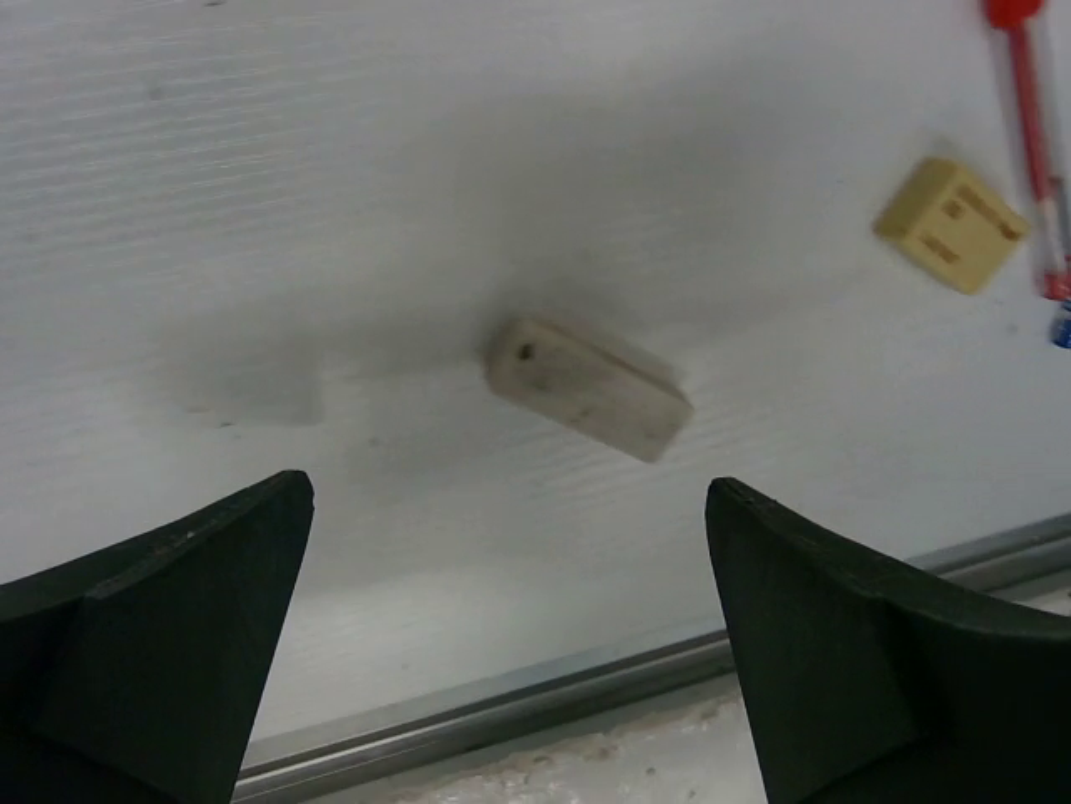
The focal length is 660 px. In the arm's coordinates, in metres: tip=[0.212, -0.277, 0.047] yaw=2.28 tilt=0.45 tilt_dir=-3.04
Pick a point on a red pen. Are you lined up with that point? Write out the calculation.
Red pen: at (1030, 134)
Where the gripper would land: (480, 424)
Gap right in the picture ≈ 0.141 m
Gap up in the picture ≈ 0.069 m
Picture right, in the arm's axes = (cos(yaw), sin(yaw)) = (cos(2.28), sin(2.28)) = (-0.651, 0.759)
Picture up, in the arm's axes = (-sin(yaw), cos(yaw)) = (-0.759, -0.651)
Move = gap right × picture right + gap up × picture up = 0.141 × (-0.651, 0.759) + 0.069 × (-0.759, -0.651) = (-0.144, 0.062) m
New position = tip + move = (0.212, -0.277) + (-0.144, 0.062) = (0.068, -0.215) m
Length of the move = √((-0.144)² + 0.062²) = 0.157 m
Lined up (within 0.02 m)? 0.157 ≥ 0.02, so no
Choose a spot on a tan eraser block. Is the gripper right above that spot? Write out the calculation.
Tan eraser block: at (951, 225)
Where the gripper would land: (480, 424)
Gap right in the picture ≈ 0.116 m
Gap up in the picture ≈ 0.049 m
Picture right, in the arm's axes = (cos(yaw), sin(yaw)) = (cos(2.28), sin(2.28)) = (-0.651, 0.759)
Picture up, in the arm's axes = (-sin(yaw), cos(yaw)) = (-0.759, -0.651)
Move = gap right × picture right + gap up × picture up = 0.116 × (-0.651, 0.759) + 0.049 × (-0.759, -0.651) = (-0.113, 0.056) m
New position = tip + move = (0.212, -0.277) + (-0.113, 0.056) = (0.099, -0.221) m
Length of the move = √((-0.113)² + 0.056²) = 0.126 m
Lined up (within 0.02 m)? 0.126 ≥ 0.02, so no
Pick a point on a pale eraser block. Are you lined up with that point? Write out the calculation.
Pale eraser block: at (589, 389)
Where the gripper would land: (480, 424)
Gap right in the picture ≈ 0.027 m
Gap up in the picture ≈ 0.013 m
Picture right, in the arm's axes = (cos(yaw), sin(yaw)) = (cos(2.28), sin(2.28)) = (-0.651, 0.759)
Picture up, in the arm's axes = (-sin(yaw), cos(yaw)) = (-0.759, -0.651)
Move = gap right × picture right + gap up × picture up = 0.027 × (-0.651, 0.759) + 0.013 × (-0.759, -0.651) = (-0.027, 0.012) m
New position = tip + move = (0.212, -0.277) + (-0.027, 0.012) = (0.185, -0.265) m
Length of the move = √((-0.027)² + 0.012²) = 0.030 m
Lined up (within 0.02 m)? 0.030 ≥ 0.02, so no
